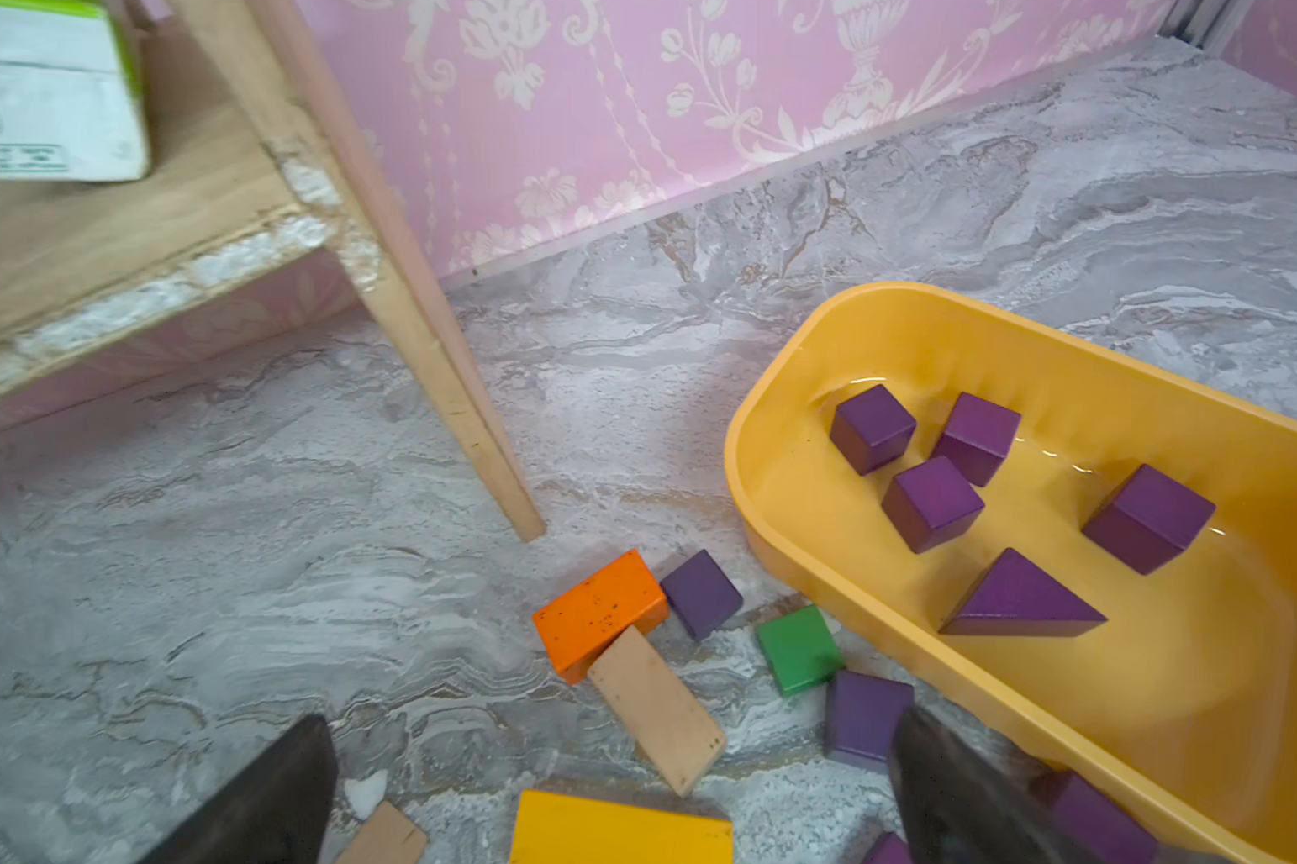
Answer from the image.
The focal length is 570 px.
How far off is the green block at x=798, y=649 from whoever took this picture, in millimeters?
258 mm.
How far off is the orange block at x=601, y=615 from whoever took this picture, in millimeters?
266 mm.
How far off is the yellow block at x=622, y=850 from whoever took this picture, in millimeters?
228 mm.
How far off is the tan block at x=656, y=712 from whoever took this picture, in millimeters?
240 mm.
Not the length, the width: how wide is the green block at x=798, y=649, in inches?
1.3 in.
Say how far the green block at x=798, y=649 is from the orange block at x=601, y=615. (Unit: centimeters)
9.1 cm.
